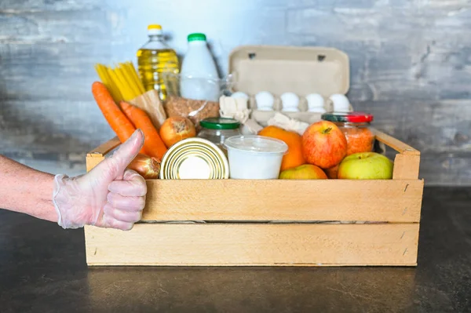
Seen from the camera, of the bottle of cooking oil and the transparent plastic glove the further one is the bottle of cooking oil.
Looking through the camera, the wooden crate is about 979 mm away.
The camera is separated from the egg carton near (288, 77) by 1358 mm.
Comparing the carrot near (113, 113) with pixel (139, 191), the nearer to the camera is pixel (139, 191).
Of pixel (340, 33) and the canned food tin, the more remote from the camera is pixel (340, 33).
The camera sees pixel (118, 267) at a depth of 990 mm.
